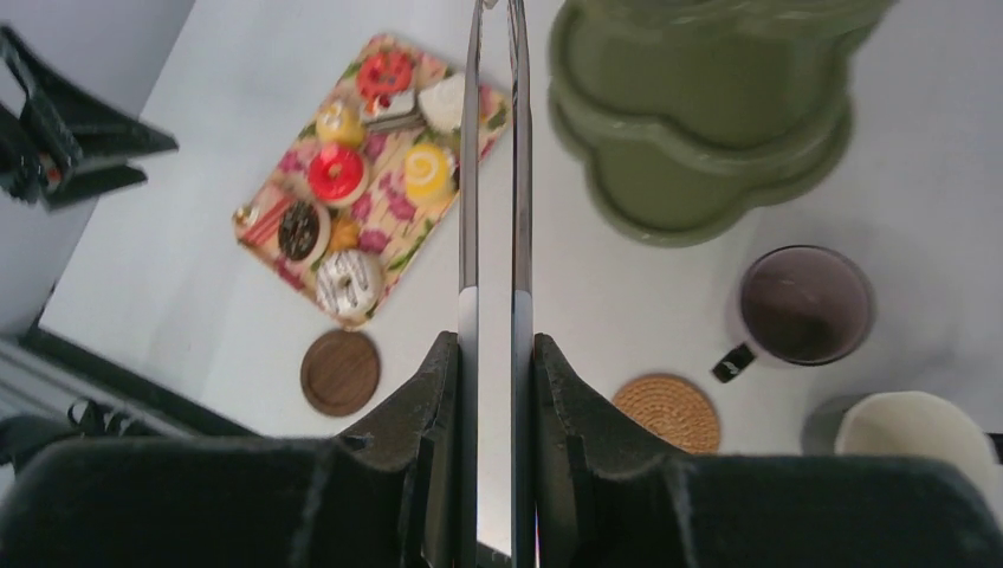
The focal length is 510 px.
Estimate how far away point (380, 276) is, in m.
0.531
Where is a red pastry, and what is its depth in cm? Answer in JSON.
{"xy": [340, 168], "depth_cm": 55.0}
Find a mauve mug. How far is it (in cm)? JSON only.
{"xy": [806, 307], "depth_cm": 43.3}
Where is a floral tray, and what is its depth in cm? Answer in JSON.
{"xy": [399, 224], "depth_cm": 54.7}
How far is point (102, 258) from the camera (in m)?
0.638
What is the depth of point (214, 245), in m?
0.602
